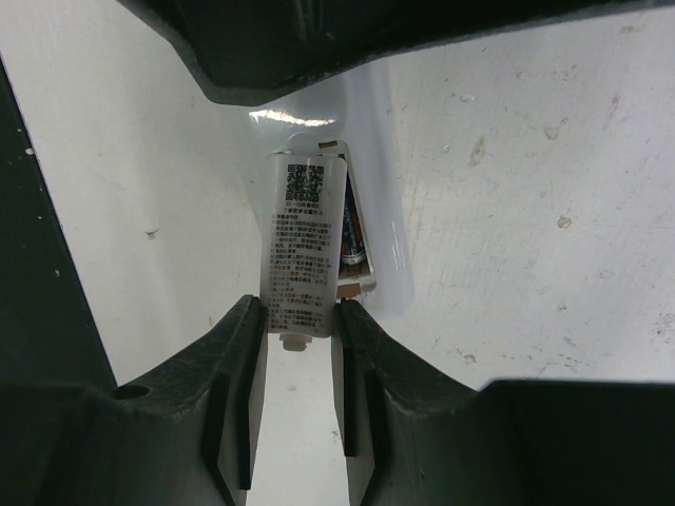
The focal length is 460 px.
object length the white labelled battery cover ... 5cm
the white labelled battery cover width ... 2cm
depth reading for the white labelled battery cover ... 14cm
